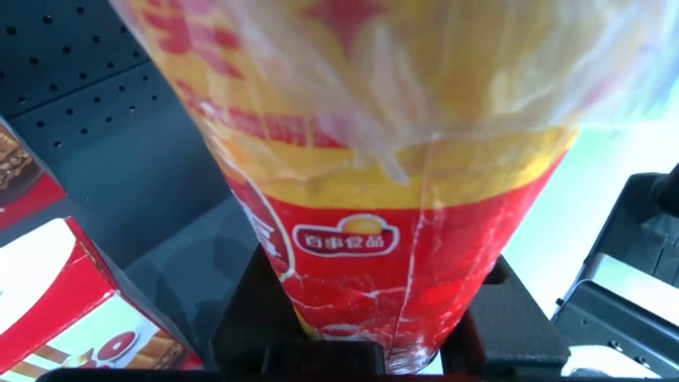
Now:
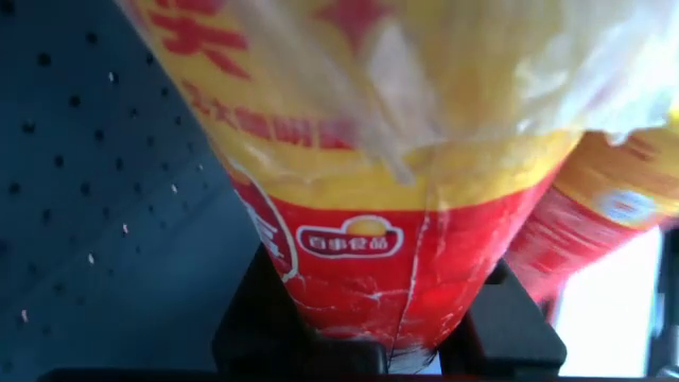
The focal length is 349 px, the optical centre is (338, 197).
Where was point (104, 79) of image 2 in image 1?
out of view
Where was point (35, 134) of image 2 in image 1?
out of view
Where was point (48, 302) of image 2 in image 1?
[113, 95]
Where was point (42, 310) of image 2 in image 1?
[109, 99]
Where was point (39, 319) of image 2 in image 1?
[106, 105]
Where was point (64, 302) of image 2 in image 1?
[122, 102]
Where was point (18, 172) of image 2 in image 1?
out of view
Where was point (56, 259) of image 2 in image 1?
[124, 65]
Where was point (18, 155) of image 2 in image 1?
out of view
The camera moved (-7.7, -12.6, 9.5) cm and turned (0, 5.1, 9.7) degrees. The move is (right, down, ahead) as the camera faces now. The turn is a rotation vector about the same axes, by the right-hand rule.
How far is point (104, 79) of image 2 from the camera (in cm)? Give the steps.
In image 1: out of view, so can't triangulate
Depth by eye ≈ 19.0 cm
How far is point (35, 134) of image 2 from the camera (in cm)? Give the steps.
In image 1: out of view, so can't triangulate
Depth by eye ≈ 17.4 cm
